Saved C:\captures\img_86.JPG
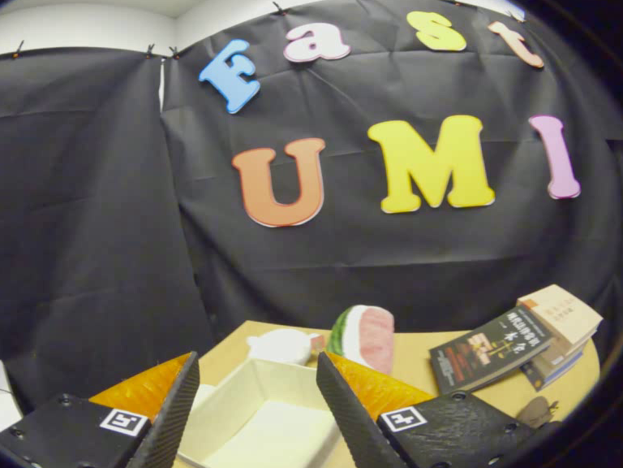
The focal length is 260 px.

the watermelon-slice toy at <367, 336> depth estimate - 49.5 cm
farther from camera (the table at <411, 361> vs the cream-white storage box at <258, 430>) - the table
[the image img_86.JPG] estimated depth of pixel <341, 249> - 83.8 cm
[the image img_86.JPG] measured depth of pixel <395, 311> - 80.6 cm
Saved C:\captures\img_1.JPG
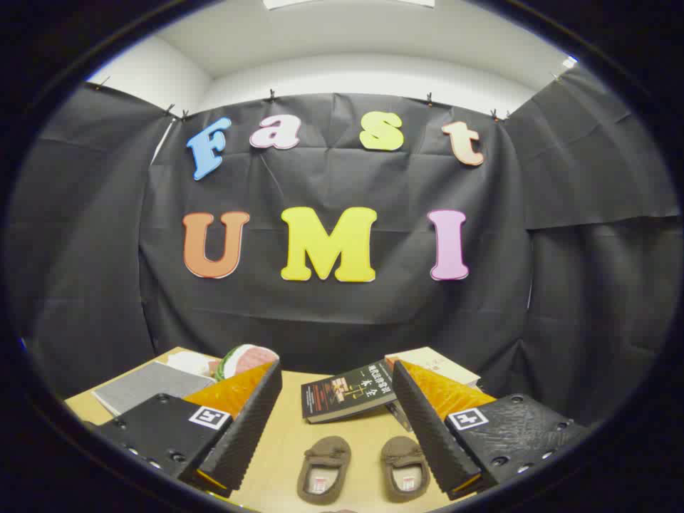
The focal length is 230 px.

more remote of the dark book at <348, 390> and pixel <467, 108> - pixel <467, 108>
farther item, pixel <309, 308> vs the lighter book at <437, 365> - pixel <309, 308>
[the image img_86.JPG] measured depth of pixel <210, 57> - 82.9 cm
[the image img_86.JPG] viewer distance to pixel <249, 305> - 98.6 cm
